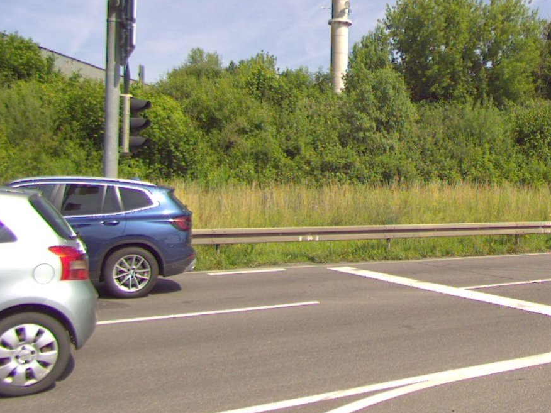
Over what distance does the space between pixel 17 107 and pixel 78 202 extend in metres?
25.9

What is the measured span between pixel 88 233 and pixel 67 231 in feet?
3.86

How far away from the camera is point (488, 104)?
36.2 meters

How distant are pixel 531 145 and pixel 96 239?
35.6 m

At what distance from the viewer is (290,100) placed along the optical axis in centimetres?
3408

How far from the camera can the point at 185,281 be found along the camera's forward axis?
31.1 feet

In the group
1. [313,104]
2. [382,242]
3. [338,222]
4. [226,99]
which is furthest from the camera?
[313,104]

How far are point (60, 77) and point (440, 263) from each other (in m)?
24.9

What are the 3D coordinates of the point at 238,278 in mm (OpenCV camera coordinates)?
(-552, 1079, 9998)

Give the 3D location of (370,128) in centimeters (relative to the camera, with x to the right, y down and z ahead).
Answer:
(534, -419, 3410)

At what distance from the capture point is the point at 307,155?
31.2 meters

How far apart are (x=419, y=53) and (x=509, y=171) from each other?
400 inches

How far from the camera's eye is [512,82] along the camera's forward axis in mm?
40262

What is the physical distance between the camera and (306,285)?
32.7 feet

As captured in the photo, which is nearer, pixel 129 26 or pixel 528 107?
pixel 129 26

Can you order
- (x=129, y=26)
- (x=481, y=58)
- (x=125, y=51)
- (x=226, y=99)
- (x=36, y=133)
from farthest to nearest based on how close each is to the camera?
1. (x=481, y=58)
2. (x=226, y=99)
3. (x=36, y=133)
4. (x=125, y=51)
5. (x=129, y=26)

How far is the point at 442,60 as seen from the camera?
3973 cm

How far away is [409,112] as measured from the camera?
112 feet

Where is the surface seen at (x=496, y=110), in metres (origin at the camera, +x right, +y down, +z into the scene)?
(15.14, -6.30, 40.60)

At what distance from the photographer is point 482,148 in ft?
117

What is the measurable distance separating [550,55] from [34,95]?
1714 inches

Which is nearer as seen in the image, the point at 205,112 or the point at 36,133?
the point at 36,133
